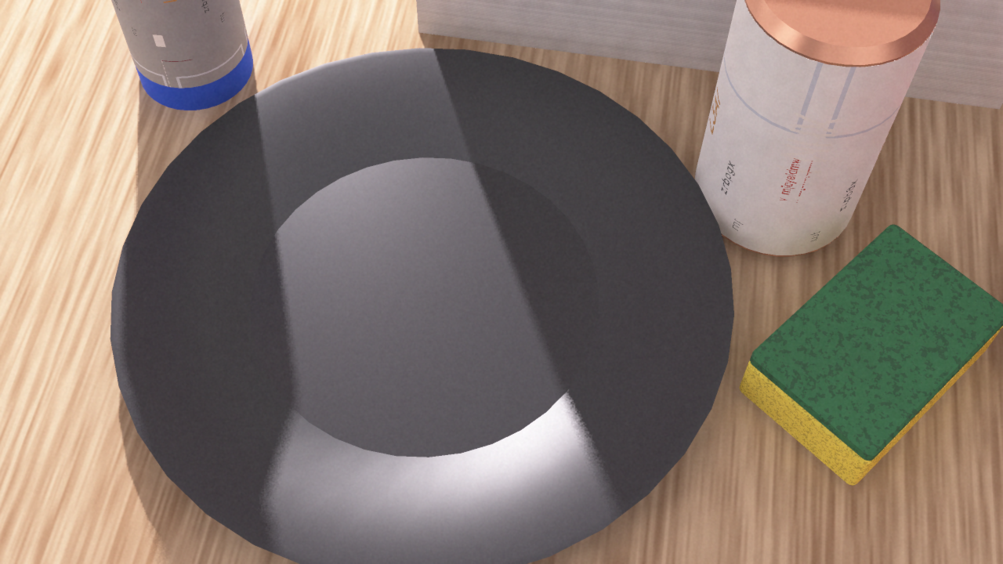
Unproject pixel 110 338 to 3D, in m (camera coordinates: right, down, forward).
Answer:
(-0.145, 0.021, 0.458)

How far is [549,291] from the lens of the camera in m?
0.484

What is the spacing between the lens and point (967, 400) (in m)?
0.465

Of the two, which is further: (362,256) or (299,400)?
(362,256)

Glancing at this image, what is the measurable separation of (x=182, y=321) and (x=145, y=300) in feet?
0.055

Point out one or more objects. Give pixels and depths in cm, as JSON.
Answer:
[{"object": "sponge", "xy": [871, 352], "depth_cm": 44.2}, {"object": "plate", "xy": [421, 312], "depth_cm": 47.8}]

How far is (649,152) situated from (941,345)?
0.139m

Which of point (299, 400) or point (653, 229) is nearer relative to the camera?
point (299, 400)

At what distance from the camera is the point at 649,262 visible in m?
0.484

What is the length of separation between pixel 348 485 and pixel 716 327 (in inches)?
5.85

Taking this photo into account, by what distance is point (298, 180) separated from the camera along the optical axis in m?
0.508

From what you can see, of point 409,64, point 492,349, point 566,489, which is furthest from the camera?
point 409,64

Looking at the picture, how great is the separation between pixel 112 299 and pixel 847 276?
277mm

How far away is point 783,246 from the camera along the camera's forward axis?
0.487 m

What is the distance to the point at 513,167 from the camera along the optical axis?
1.688 ft

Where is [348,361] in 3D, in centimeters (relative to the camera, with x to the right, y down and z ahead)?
(-5.8, 3.0, 46.7)

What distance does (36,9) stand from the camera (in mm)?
566

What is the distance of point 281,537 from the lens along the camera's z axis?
1.372ft
